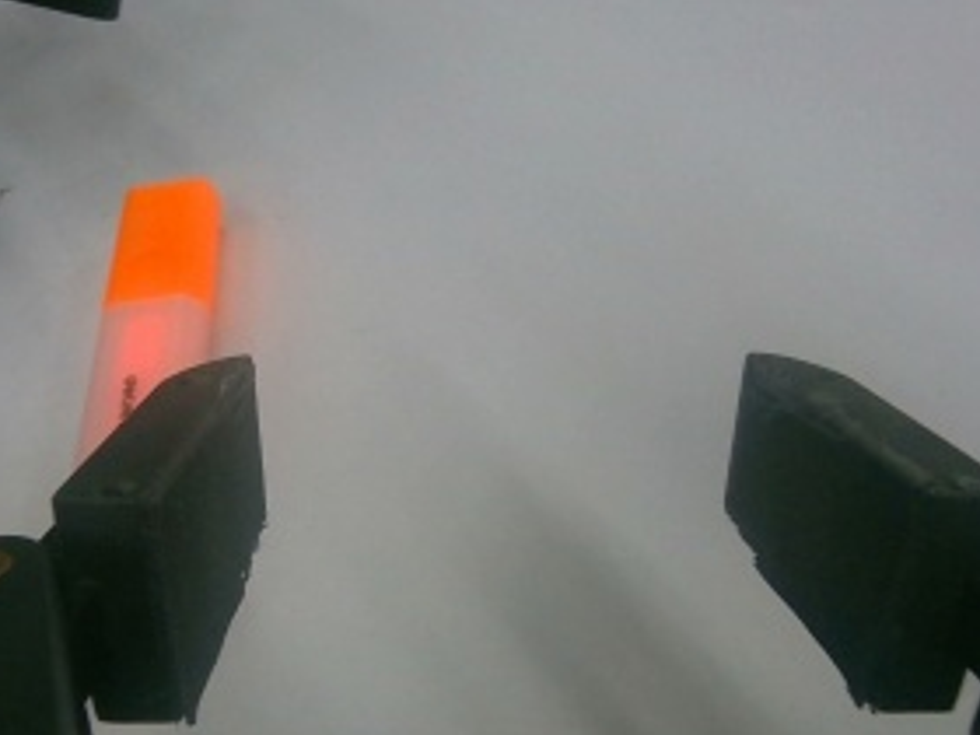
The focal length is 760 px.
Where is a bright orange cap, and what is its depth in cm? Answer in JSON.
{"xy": [162, 264], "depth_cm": 17.9}
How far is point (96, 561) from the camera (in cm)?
6.8
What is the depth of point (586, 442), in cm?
15.8
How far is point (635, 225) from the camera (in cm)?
18.9
